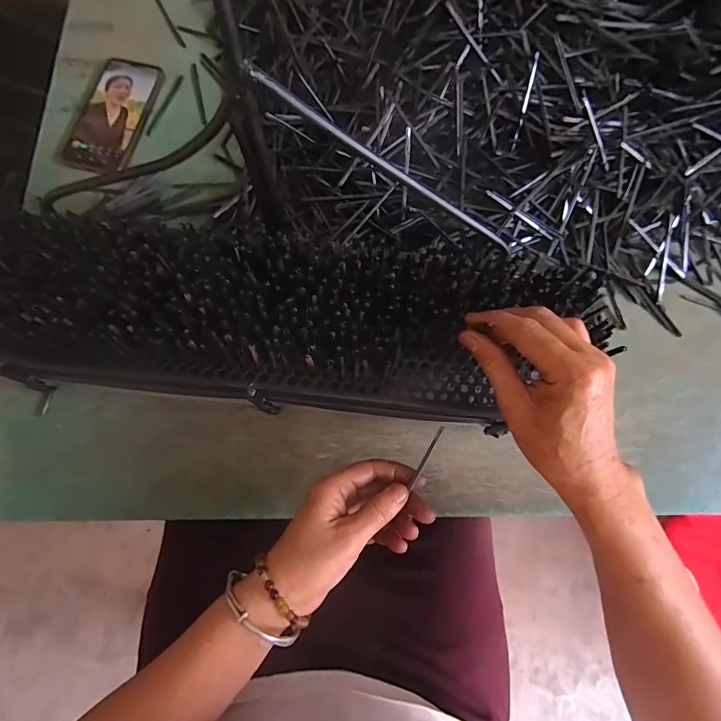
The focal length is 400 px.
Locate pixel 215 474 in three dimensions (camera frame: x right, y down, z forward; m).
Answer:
(-0.142, 0.112, 0.389)

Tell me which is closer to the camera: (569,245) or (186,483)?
(186,483)

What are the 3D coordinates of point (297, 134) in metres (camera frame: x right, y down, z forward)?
(-0.074, -0.264, 0.464)

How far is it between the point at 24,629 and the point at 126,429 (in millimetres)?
902

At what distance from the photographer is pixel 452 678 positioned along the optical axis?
1.203ft

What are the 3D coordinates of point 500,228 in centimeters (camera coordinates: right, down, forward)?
(14.9, -14.1, 42.3)

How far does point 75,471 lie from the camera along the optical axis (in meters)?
0.395

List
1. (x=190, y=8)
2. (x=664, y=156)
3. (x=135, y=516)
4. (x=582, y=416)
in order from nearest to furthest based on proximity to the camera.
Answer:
1. (x=582, y=416)
2. (x=135, y=516)
3. (x=664, y=156)
4. (x=190, y=8)

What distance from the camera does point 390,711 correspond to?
0.316 m

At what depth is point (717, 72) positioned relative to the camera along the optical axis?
1.296ft

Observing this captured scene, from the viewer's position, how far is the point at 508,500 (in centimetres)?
38.6

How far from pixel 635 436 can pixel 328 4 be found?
60.2 centimetres

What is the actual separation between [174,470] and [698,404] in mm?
537

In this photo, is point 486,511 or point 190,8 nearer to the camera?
point 486,511

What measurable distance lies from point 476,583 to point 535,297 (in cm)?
30.4

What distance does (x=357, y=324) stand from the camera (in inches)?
12.05

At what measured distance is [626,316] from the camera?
17.24 inches

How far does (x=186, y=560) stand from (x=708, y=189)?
713 mm

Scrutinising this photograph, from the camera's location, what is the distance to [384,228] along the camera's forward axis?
1.395 ft

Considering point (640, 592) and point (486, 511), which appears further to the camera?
point (486, 511)

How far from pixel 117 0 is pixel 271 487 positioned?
0.725 meters

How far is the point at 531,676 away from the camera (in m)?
0.886

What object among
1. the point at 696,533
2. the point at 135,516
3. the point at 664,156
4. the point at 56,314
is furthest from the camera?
the point at 696,533
